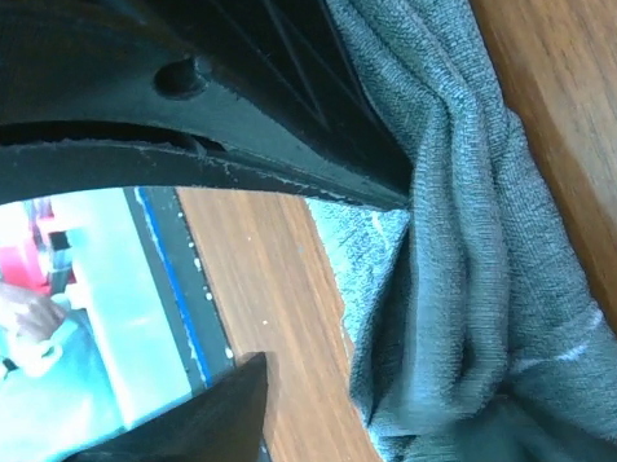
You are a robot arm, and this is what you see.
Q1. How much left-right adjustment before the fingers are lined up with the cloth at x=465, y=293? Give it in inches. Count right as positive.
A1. 1.0

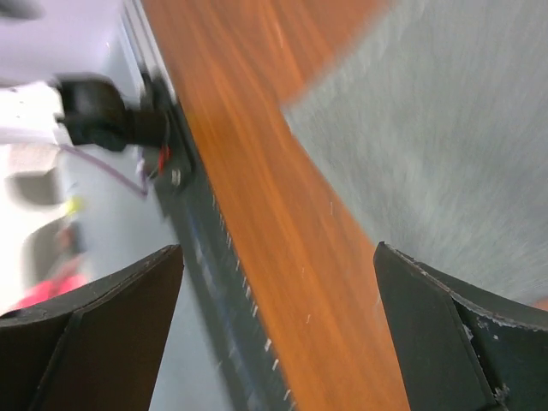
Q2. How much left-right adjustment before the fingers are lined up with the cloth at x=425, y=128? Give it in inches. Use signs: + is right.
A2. 4.7

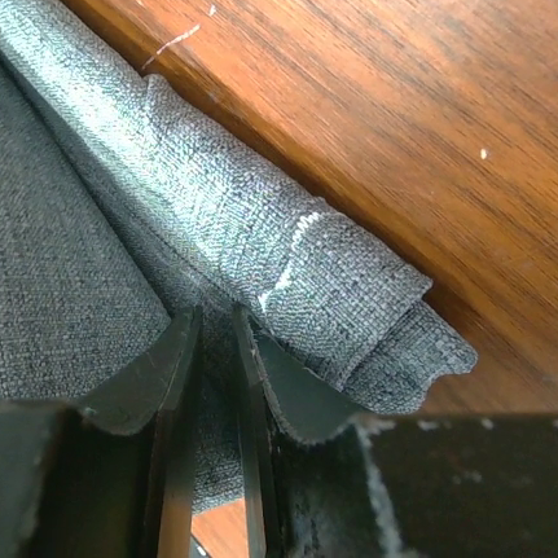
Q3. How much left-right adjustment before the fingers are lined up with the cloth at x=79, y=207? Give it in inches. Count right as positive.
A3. -1.6

